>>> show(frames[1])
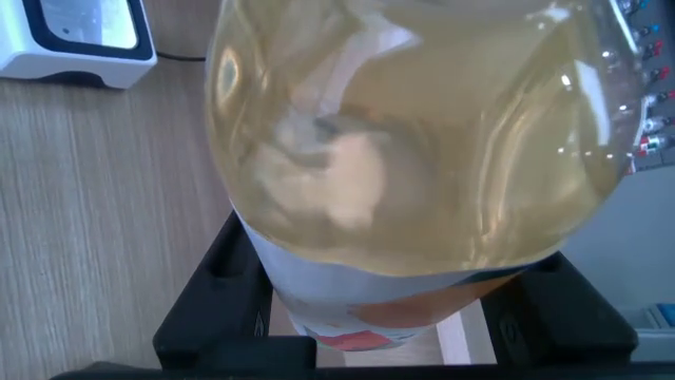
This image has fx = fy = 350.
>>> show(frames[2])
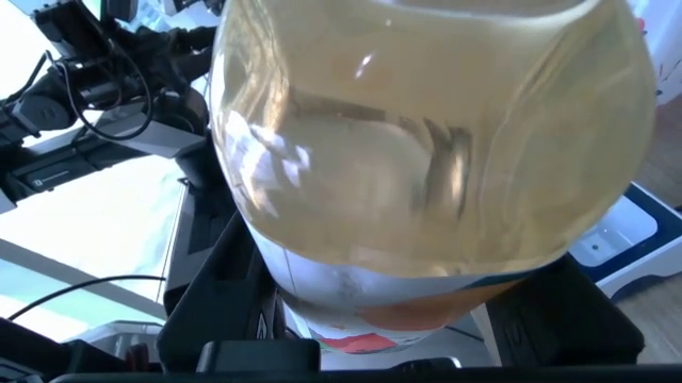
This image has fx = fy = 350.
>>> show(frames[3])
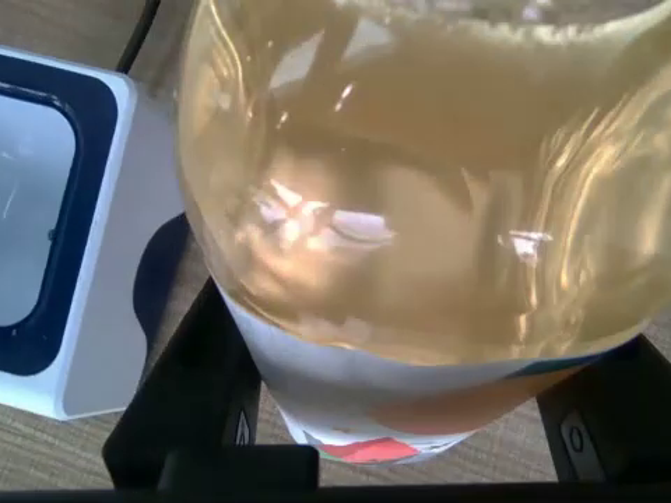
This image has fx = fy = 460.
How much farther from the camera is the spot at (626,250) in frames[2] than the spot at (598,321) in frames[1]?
0.216 m.

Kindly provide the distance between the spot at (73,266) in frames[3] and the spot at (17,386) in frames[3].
0.038 m.

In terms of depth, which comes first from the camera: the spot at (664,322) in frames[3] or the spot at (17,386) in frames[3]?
The spot at (17,386) in frames[3].

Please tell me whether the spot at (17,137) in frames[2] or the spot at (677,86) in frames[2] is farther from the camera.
The spot at (17,137) in frames[2].

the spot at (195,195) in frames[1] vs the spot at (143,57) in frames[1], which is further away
The spot at (195,195) in frames[1].

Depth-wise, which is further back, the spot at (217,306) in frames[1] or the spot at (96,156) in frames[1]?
The spot at (96,156) in frames[1].

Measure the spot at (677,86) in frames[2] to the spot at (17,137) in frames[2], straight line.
0.785 m.

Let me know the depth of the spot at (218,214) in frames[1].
0.446 m.

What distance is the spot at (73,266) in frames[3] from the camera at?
0.131 m.

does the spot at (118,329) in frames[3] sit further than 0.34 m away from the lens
No.

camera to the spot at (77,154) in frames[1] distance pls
0.328 m.

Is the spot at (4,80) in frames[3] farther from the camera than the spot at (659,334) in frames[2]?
No.

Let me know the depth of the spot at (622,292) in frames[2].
0.303 m.

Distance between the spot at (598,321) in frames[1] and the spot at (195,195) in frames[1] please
0.426 m.

